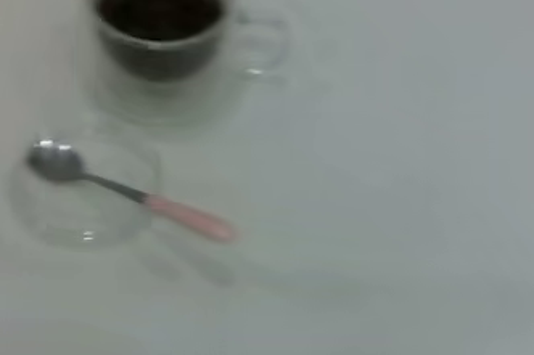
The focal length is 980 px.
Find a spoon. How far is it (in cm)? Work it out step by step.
Pixel: (55, 159)
Edges: (30, 152), (229, 223)
Size in pixels = sqrt((229 - 30)^2 + (223 - 152)^2) = 211 px
Real size: about 12.4 cm
Distance = focal length * real size / size in pixels = 980 * 12.4 / 211 = 57.6 cm
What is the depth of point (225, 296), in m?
0.531
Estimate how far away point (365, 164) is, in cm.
58.5
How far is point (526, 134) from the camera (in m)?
0.606
